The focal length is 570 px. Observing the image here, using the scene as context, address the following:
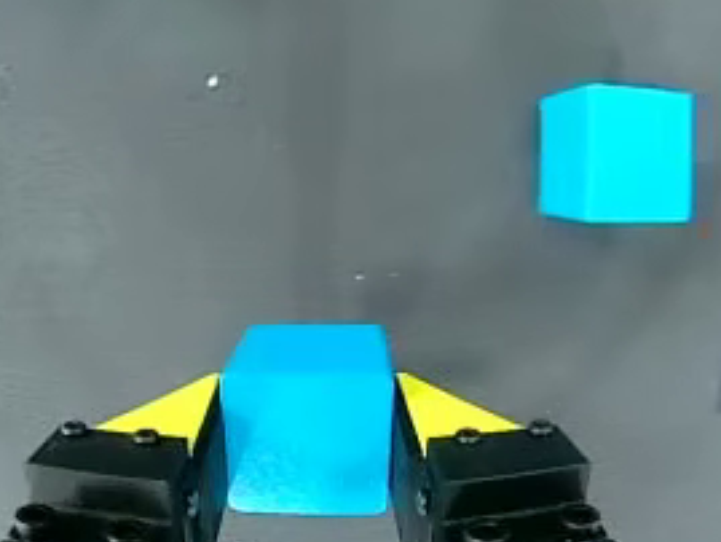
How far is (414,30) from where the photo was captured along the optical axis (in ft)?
0.430

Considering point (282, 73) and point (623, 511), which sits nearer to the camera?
point (282, 73)

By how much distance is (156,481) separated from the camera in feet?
0.228

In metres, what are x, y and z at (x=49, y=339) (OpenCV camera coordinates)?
(-0.087, 0.022, 0.143)

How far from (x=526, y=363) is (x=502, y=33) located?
0.086 m

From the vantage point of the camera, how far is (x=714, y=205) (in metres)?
0.140

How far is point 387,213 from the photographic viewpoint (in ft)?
0.454

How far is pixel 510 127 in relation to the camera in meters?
0.135

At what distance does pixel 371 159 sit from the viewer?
0.136 metres

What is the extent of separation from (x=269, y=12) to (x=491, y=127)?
0.063m

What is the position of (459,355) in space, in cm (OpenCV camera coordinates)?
(2.6, 2.2, 14.5)

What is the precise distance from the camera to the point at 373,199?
5.43 inches

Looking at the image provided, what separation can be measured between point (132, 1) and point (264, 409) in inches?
4.26

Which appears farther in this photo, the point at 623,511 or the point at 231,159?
the point at 623,511

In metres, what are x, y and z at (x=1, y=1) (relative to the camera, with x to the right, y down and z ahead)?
(-0.104, -0.074, 0.126)

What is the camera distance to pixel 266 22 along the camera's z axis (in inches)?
5.12

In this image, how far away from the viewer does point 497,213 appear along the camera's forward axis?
0.139 m

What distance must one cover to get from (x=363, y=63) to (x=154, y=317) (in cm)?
8.5

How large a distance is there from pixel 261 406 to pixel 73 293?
78mm

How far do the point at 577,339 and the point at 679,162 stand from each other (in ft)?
0.183
